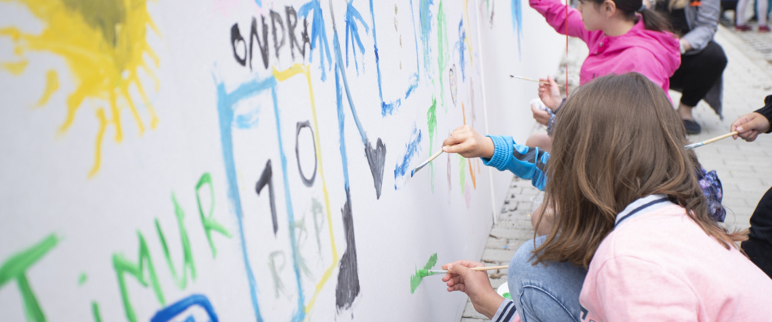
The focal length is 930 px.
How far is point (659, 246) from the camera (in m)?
1.21
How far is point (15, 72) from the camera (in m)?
0.87
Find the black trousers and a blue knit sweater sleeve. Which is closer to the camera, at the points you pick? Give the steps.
Black trousers: at (699, 73), depth ≈ 334.2 cm
Blue knit sweater sleeve: at (519, 160), depth ≈ 169.1 cm
Comparison: 169.1 < 334.2
Closer: blue knit sweater sleeve
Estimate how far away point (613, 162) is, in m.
1.32
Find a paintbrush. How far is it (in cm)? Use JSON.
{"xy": [445, 271], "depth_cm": 168.1}
